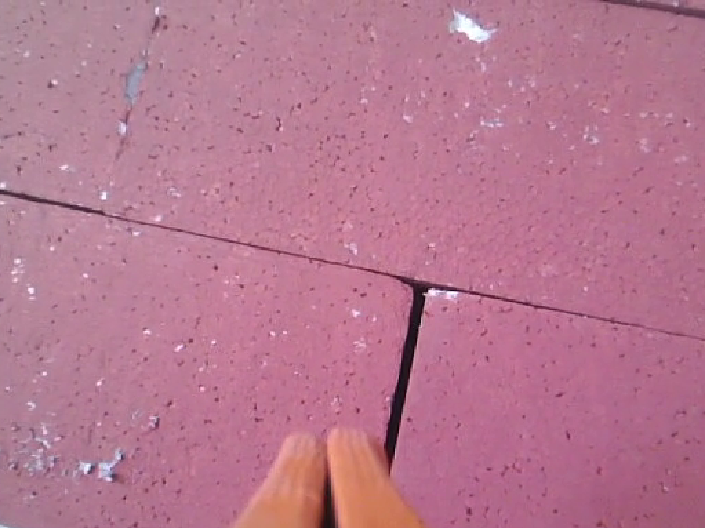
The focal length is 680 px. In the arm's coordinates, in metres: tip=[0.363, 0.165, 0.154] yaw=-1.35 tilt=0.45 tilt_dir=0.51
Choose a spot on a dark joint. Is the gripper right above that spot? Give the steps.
Dark joint: pixel (404, 359)
Spot straight below the gripper: (371, 416)
Error right in the image ≈ 0.011 m
Error up in the image ≈ 0.021 m
Image right, in the arm's axes = (cos(yaw), sin(yaw)) = (cos(-1.35), sin(-1.35)) = (0.219, -0.976)
Image up, in the arm's axes = (-sin(yaw), cos(yaw)) = (0.976, 0.219)
Move = error right × image right + error up × image up = 0.011 × (0.219, -0.976) + 0.021 × (0.976, 0.219) = (0.023, -0.006) m
Goal = tip + move = (0.363, 0.165) + (0.023, -0.006) = (0.386, 0.159) m
Length of the move = √(0.023² + (-0.006)²) = 0.024 m
Lined up (within 0.02 m)? 0.024 ≥ 0.02, so no
